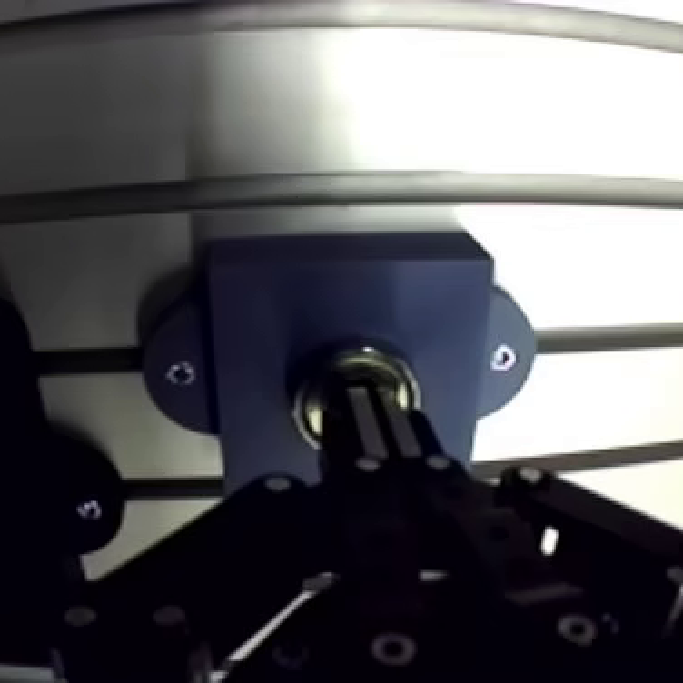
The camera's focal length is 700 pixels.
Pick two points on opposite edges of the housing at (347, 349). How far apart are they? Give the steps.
Real size ~ 11.6 cm
Endpoints: (145, 375), (528, 326)
Size in pixels = sqrt((528 - 145)**2 + (375 - 326)**2) = 386 px
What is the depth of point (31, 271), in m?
0.20
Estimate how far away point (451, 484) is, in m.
0.13
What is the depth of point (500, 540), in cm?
10.4
